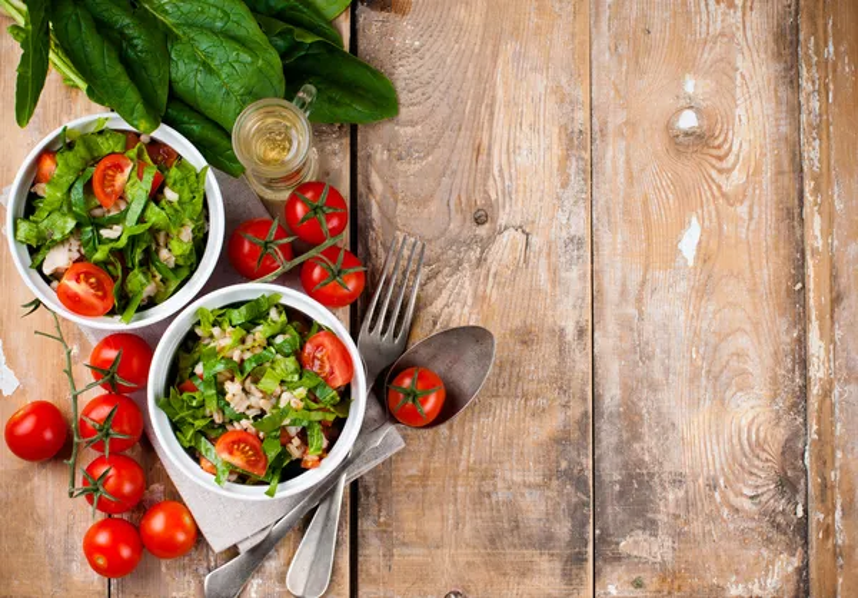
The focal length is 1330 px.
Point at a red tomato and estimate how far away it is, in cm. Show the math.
Pixel: (255, 249)
Edges: (233, 266), (282, 228)
Size in the image = √((282 − 233)² + (266 − 228)²) = 62 px
True size ≈ 3.2 cm
Depth = focal length × true size ÷ size in the image = 1330 × 3.2 ÷ 62 = 68.6 cm
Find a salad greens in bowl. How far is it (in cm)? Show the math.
Pixel: (113, 223)
Edges: (10, 192), (219, 252)
Size in the image = √((219 − 10)² + (252 − 192)²) = 217 px
True size ≈ 10.9 cm
Depth = focal length × true size ÷ size in the image = 1330 × 10.9 ÷ 217 = 66.8 cm
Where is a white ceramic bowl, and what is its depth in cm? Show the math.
Pixel: (163, 388)
Edges: (155, 351), (355, 439)
Size in the image = √((355 − 155)² + (439 − 351)²) = 219 px
True size ≈ 11.0 cm
Depth = focal length × true size ÷ size in the image = 1330 × 11.0 ÷ 219 = 66.8 cm
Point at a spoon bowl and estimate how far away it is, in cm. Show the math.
Pixel: (452, 366)
Edges: (388, 414), (492, 335)
Size in the image = √((492 − 388)² + (414 − 335)²) = 131 px
True size ≈ 7.0 cm
Depth = focal length × true size ÷ size in the image = 1330 × 7.0 ÷ 131 = 71.1 cm
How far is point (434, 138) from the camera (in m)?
0.733
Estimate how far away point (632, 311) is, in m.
0.733
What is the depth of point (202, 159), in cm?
67.8
